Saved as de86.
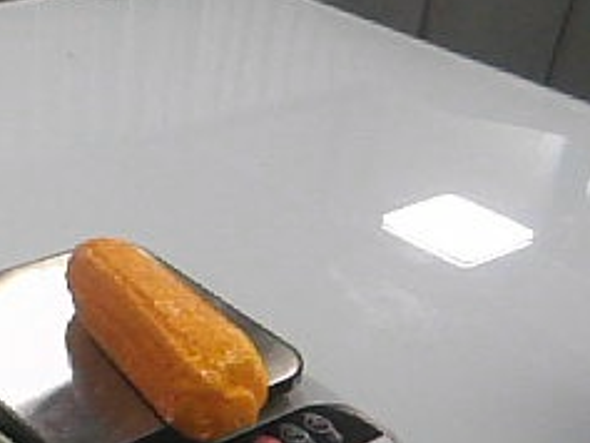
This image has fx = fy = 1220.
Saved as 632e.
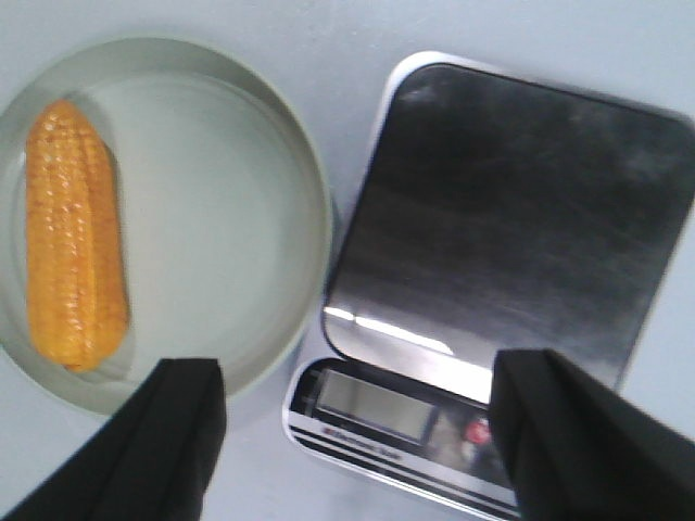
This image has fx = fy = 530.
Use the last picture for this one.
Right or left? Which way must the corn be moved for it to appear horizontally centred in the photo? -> right
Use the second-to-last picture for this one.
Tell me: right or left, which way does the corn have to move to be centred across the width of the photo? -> right
